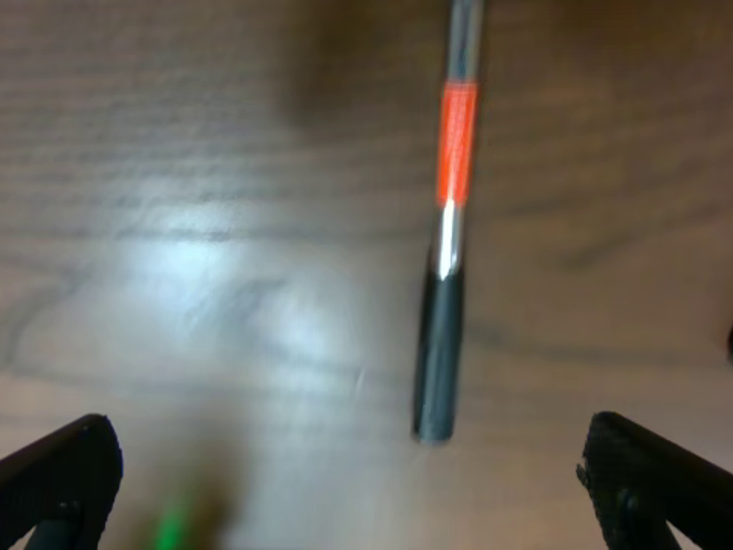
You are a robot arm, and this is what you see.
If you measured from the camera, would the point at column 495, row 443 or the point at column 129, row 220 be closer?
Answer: the point at column 129, row 220
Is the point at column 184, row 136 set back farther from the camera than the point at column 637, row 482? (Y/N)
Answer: Y
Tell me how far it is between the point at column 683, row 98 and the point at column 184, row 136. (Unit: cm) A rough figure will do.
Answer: 15 centimeters
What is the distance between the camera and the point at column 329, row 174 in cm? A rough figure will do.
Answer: 16 centimeters
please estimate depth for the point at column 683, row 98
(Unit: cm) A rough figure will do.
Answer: 15 centimeters
